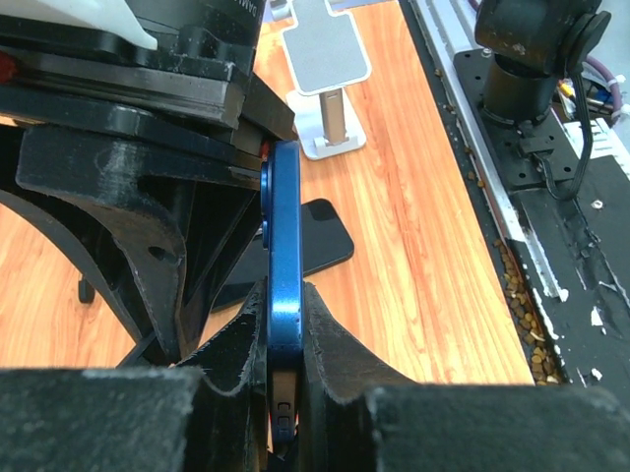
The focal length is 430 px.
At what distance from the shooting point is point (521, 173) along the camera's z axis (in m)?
0.405

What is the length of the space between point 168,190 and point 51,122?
30mm

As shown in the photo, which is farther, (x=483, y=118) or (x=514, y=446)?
(x=483, y=118)

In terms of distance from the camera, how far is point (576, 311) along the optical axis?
341mm

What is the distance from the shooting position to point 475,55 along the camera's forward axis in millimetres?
497

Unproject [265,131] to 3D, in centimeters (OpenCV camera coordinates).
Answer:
(-1.5, -3.2, 12.8)

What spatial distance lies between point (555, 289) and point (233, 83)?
35.4 cm

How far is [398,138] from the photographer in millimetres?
454

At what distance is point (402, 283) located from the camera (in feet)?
1.202

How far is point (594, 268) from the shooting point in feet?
1.165

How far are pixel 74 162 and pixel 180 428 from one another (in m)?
0.057

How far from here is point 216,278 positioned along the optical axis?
0.548ft

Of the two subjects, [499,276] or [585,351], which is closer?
[585,351]

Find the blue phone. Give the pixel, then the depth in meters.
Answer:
(283, 295), 0.092 meters

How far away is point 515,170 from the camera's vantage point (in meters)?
0.407

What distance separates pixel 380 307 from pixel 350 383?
0.969 feet

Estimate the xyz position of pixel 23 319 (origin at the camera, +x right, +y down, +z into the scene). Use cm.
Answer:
(-27.5, 7.8, 38.2)
